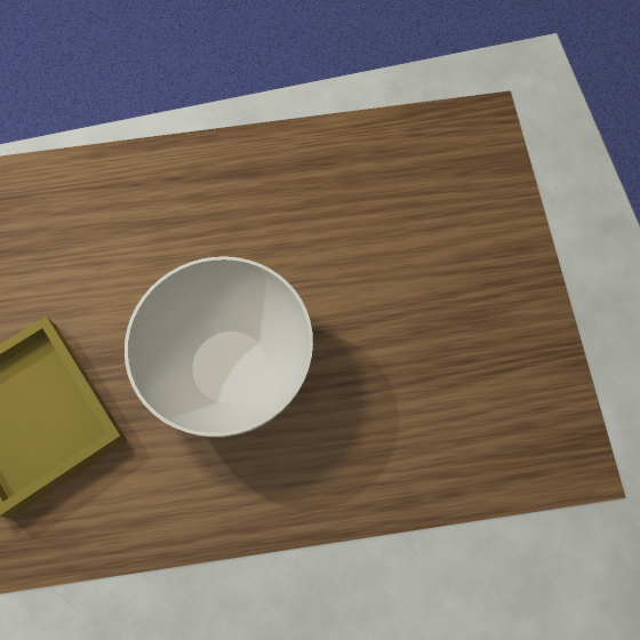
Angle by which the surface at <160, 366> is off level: 55°
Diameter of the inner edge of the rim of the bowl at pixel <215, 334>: 4.9 inches
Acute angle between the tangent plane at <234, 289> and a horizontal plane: 59°
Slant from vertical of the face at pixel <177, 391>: 40°
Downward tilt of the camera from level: 70°
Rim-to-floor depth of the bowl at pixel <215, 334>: 2.3 inches
